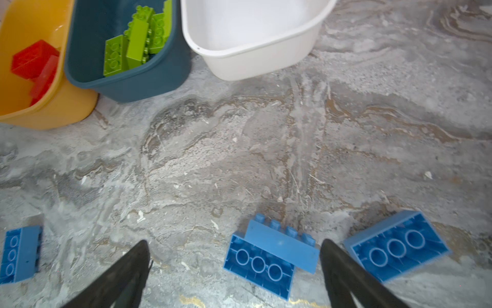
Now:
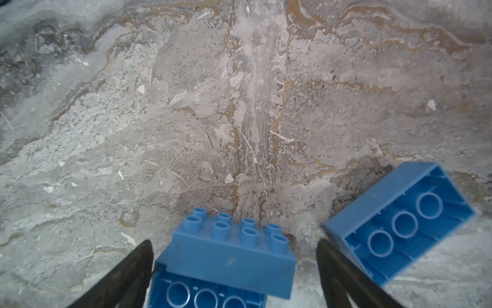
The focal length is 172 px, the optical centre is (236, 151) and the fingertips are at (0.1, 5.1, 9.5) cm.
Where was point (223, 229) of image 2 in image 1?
[277, 224]
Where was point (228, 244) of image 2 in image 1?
[280, 232]
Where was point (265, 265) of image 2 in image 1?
[301, 250]
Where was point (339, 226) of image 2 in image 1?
[351, 241]
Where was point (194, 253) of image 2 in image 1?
[260, 233]
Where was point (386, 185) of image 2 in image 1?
[386, 221]
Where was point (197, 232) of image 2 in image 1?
[263, 223]
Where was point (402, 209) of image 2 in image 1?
[395, 238]
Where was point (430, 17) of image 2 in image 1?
[426, 118]
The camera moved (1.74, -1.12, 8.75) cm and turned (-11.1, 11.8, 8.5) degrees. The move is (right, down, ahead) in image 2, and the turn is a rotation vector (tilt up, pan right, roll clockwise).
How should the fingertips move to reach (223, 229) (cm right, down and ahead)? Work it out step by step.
Match in image 1: (277, 224)
Lens distortion: small
With the camera's turn undone = (277, 224) rotated by (11.1, -11.8, -8.5) degrees = (247, 182)
Parallax in y = 182 - 229 = -47 px
Pixels from centre = 182 - 151 = 31 px
Depth = (focal length × move down - pixels from centre × move ahead) / parallax = (172 × (-1.12) - 31 × 8.75) / (-47) = (-192.64 - 271.25) / (-47) = -463.89 / (-47) = 9.9 cm
Right of the camera ≈ -0.7 cm
Down from the camera ≈ 4.1 cm
Offset = (right, down, depth) - fingertips = (-0.7, 4.1, 9.9) - (0.1, 5.1, 9.5) = (-0.8, -1.0, 0.4) cm
Is that point where the fingertips would close? maybe
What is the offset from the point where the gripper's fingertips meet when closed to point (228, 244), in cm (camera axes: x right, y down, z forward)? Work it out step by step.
Match in image 1: (280, 232)
Lens distortion: small
With the camera's turn undone = (280, 232) rotated by (11.1, -11.8, -8.5) degrees = (250, 188)
Parallax in y = 188 - 244 = -56 px
Pixels from centre = 188 - 151 = 37 px
Depth = (focal length × move down - pixels from centre × move ahead) / parallax = (172 × (-1.12) - 37 × 8.75) / (-56) = (-192.64 - 323.75) / (-56) = -516.39 / (-56) = 9.2 cm
Right of the camera ≈ -0.4 cm
Down from the camera ≈ 4.7 cm
Offset = (right, down, depth) - fingertips = (-0.4, 4.7, 9.2) - (0.1, 5.1, 9.5) = (-0.5, -0.4, -0.3) cm
Is that point where the fingertips would close? yes
